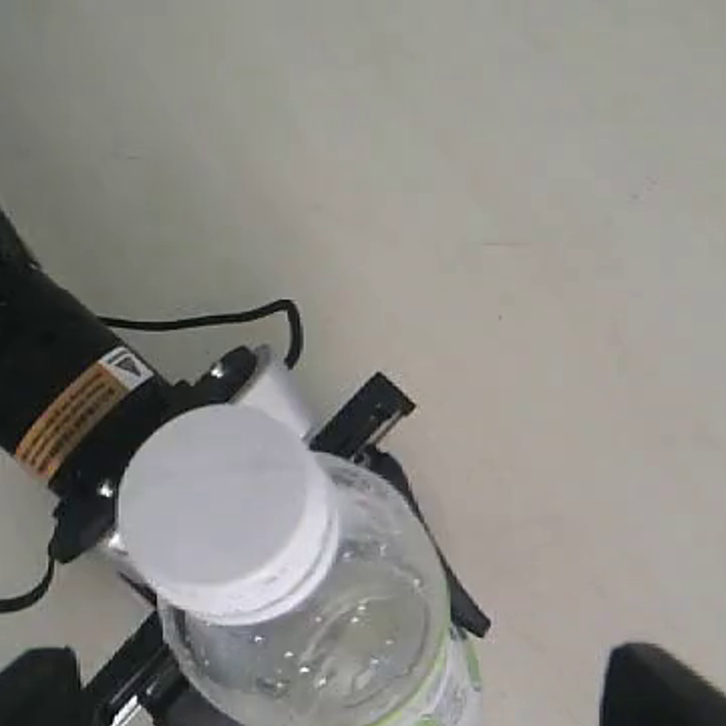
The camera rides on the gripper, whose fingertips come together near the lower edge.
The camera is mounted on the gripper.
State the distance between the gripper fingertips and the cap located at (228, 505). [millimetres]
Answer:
It measures 69mm.
